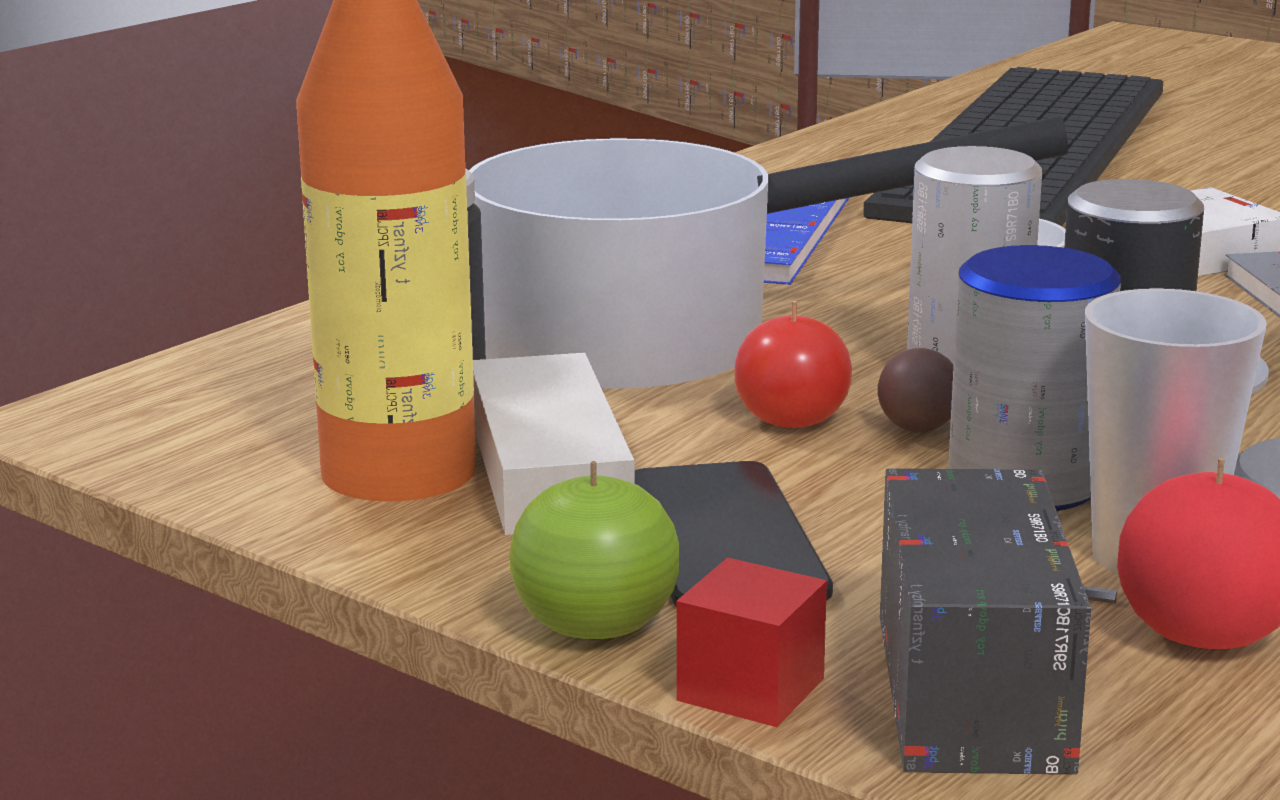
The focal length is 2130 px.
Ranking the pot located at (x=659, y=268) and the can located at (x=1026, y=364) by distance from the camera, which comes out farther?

The pot.

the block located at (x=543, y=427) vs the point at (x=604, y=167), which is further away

The point at (x=604, y=167).

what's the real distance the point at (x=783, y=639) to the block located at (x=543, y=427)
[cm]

24.2 cm.

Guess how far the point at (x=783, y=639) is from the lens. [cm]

80.1 cm.

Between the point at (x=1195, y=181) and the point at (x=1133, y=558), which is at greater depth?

The point at (x=1195, y=181).

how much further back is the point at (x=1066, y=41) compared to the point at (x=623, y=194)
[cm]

69.6 cm.

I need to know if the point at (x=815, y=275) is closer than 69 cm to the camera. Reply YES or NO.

NO.

